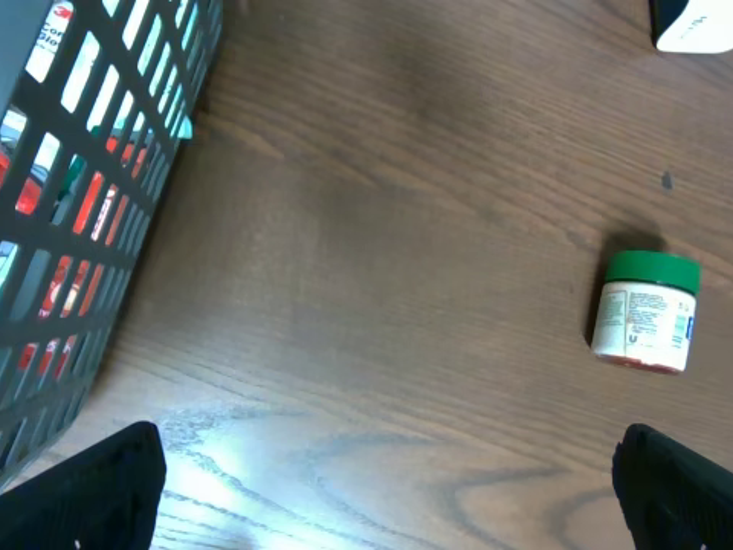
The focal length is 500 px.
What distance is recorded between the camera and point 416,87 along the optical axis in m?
0.404

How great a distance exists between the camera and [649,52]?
438mm

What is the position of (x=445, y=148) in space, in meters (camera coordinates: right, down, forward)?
(0.064, -0.103, 0.403)

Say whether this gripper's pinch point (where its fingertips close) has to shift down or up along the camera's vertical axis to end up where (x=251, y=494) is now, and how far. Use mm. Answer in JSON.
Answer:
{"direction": "down", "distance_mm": 125}

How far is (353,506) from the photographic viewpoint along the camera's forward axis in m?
0.371

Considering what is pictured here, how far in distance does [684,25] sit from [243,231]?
0.399m

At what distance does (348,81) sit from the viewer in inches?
15.61

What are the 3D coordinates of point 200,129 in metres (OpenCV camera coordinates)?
(-0.124, -0.110, 0.377)

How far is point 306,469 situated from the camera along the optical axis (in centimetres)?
36.9

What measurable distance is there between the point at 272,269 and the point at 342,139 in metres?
0.116

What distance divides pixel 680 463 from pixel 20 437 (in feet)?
0.842

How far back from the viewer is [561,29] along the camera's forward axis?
0.426 metres

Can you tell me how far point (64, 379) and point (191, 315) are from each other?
0.367 ft

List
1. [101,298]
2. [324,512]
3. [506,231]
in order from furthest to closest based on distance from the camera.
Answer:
[506,231] > [324,512] > [101,298]

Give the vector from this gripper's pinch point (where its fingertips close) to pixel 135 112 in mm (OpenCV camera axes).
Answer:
(-105, -106, 127)

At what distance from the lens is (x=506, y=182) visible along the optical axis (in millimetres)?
408

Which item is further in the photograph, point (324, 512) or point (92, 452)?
point (324, 512)

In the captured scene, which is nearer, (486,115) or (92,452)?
(92,452)

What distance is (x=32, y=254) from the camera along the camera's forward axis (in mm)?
174

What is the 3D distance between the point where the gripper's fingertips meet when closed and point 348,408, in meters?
0.290

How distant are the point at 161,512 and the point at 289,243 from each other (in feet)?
0.695

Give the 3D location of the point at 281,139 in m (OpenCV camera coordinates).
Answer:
(-0.065, -0.104, 0.385)

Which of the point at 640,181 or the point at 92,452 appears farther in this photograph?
the point at 640,181

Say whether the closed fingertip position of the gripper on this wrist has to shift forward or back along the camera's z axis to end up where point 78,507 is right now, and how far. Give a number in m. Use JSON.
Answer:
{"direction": "back", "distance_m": 0.020}

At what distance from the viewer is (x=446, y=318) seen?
0.393 m

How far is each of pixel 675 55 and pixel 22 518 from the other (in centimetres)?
55.1

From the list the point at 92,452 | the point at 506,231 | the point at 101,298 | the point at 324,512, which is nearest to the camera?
the point at 92,452
